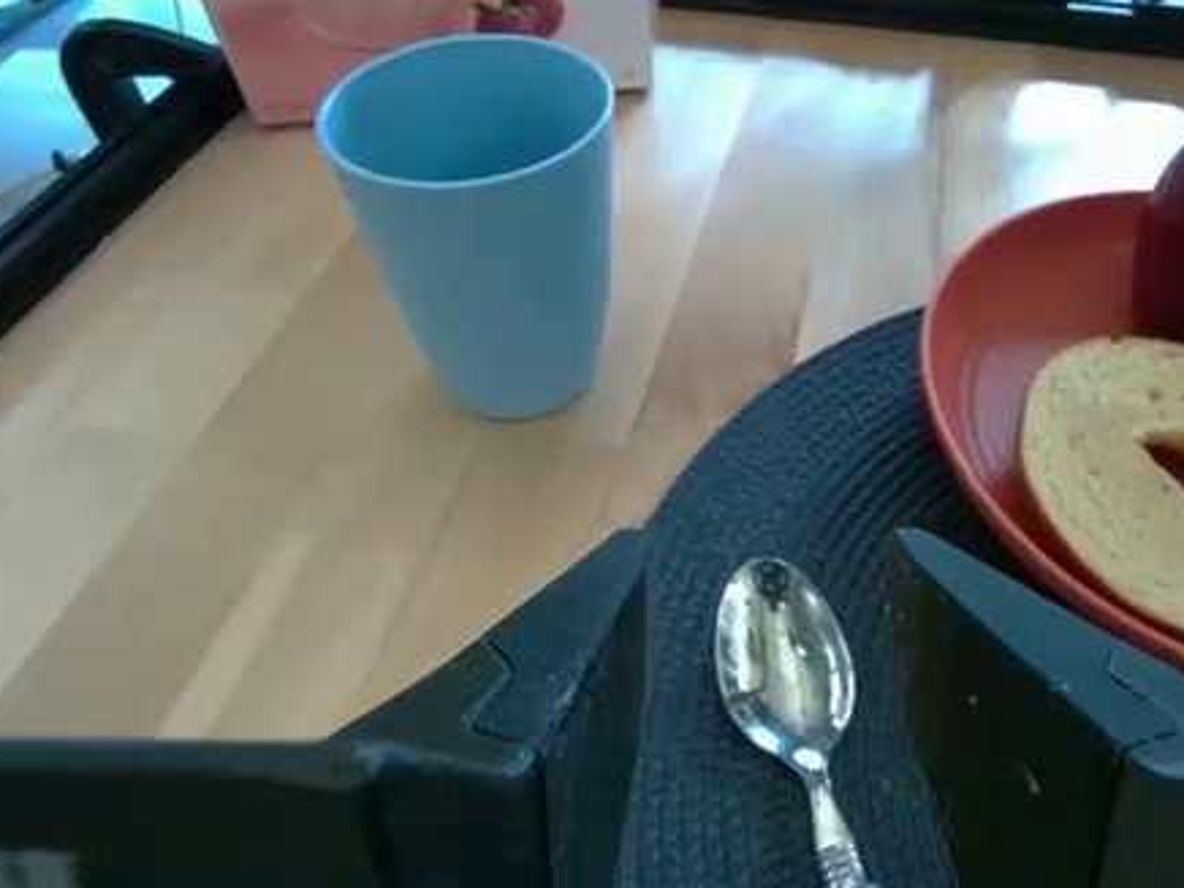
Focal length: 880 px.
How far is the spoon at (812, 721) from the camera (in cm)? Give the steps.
Real size ≈ 2.8 cm
Opposite edges: (740, 729), (851, 718)
Size in the image = √((851 - 740)² + (729 - 718)²) = 112 px
Distance from the camera = focal length · real size / size in the image = 880 · 2.8 / 112 = 22.0 cm
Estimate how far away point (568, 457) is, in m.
0.28
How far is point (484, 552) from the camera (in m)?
0.26
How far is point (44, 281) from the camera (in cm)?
33.5
